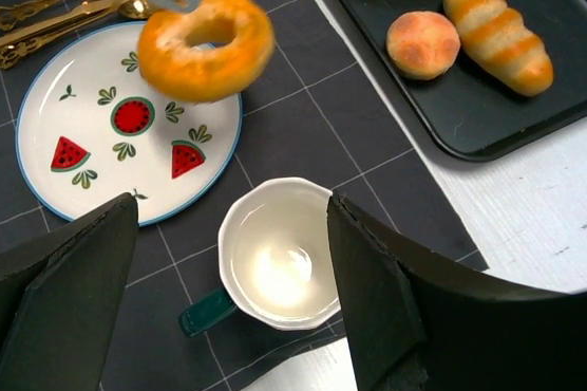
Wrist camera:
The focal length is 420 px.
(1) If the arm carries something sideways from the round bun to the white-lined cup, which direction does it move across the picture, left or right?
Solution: left
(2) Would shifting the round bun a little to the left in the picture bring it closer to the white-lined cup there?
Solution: yes
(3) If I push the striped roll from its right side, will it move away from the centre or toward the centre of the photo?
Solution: toward the centre
